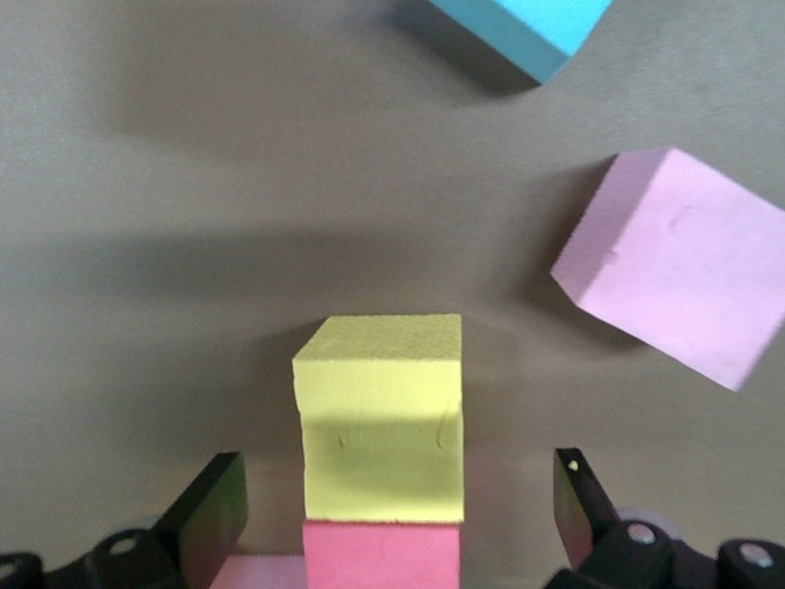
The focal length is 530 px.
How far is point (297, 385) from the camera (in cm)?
18.0
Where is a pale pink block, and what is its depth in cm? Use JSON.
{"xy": [681, 257], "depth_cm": 17.0}
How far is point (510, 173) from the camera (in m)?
0.225
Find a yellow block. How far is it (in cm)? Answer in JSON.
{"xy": [376, 378], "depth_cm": 17.9}
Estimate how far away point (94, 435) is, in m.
0.257
